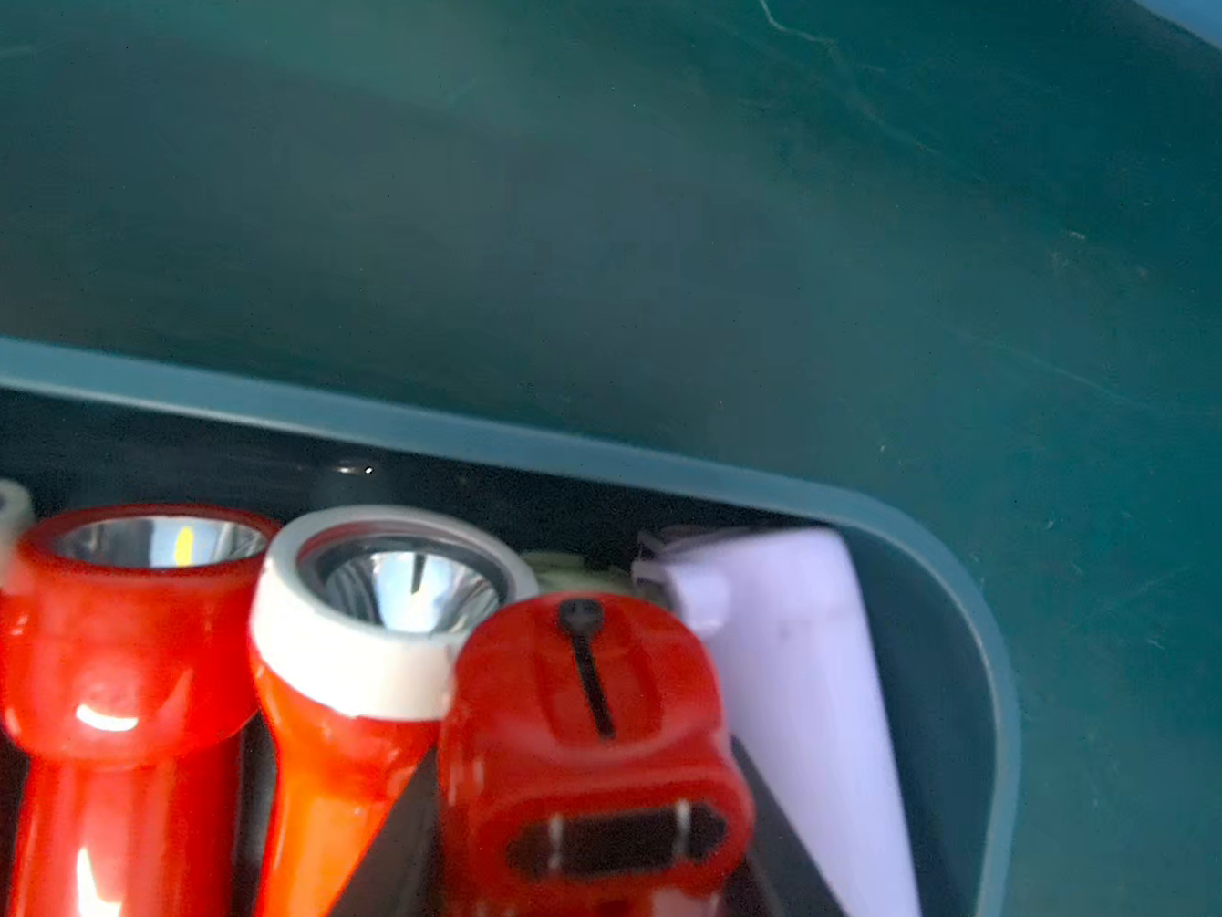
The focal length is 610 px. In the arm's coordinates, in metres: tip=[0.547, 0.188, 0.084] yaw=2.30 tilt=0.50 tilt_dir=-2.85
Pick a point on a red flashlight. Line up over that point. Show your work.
Red flashlight: at (129, 587)
Where the gripper would land: (563, 798)
Gap right in the image ≈ -0.070 m
Gap up in the image ≈ 0.029 m
Image right, in the arm's axes = (cos(yaw), sin(yaw)) = (cos(2.30), sin(2.30)) = (-0.666, 0.746)
Image up, in the arm's axes = (-sin(yaw), cos(yaw)) = (-0.746, -0.666)
Move = gap right × image right + gap up × image up = -0.070 × (-0.666, 0.746) + 0.029 × (-0.746, -0.666) = (0.025, -0.072) m
Target = tip + move = (0.547, 0.188) + (0.025, -0.072) = (0.572, 0.116) m
Length of the move = √(0.025² + (-0.072)²) = 0.076 m
Lined up to begin with (within 0.02 m)? 0.076 ≥ 0.02, so no
